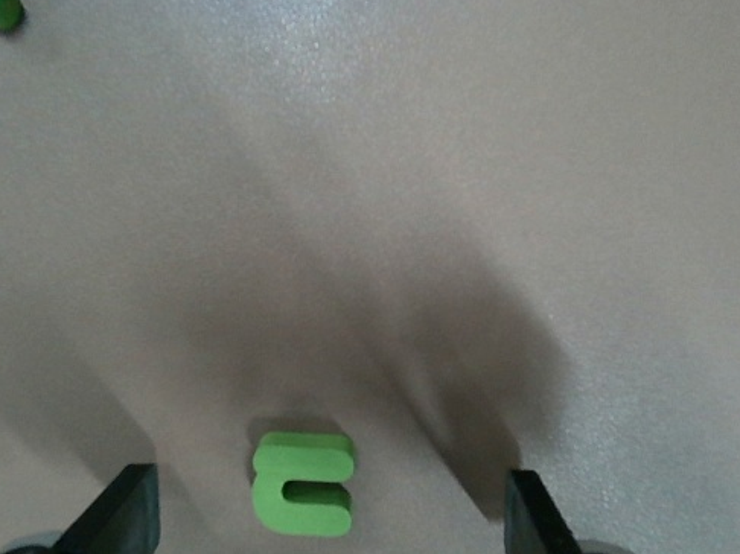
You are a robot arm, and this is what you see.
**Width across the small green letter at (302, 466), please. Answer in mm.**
22

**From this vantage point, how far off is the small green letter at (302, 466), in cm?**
14.0

